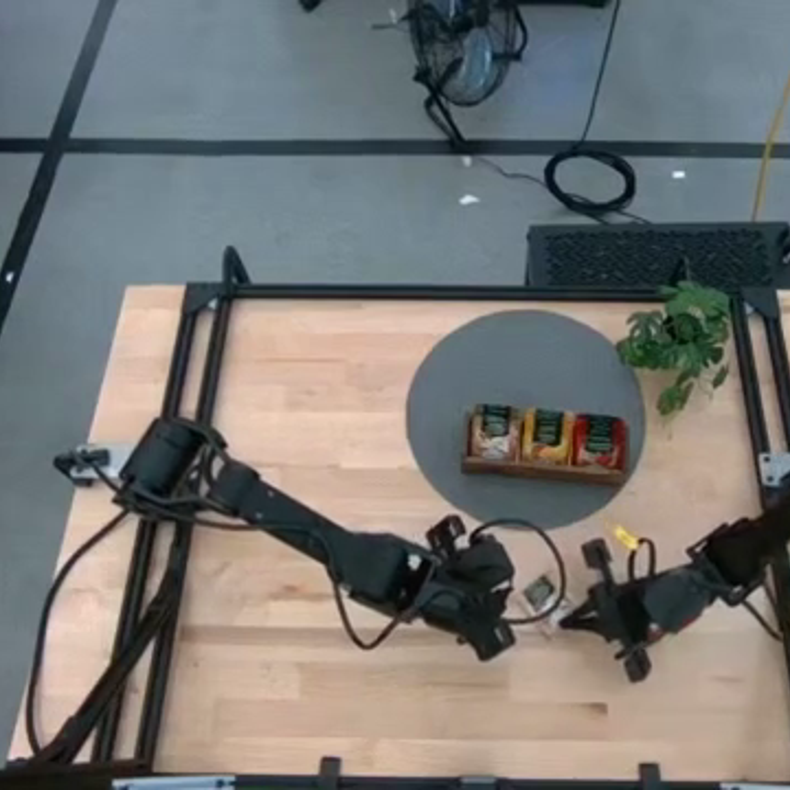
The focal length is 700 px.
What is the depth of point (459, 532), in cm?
89.5
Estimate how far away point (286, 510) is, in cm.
69.8
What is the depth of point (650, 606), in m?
0.847
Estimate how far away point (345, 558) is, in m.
0.727
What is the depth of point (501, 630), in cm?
83.6
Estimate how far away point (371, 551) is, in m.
0.742
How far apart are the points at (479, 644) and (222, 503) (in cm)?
36.6
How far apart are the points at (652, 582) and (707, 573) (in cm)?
10.5
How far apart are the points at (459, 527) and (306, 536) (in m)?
0.247
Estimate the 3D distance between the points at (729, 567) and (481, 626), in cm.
30.2
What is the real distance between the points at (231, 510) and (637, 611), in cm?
47.9
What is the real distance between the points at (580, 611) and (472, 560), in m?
0.165
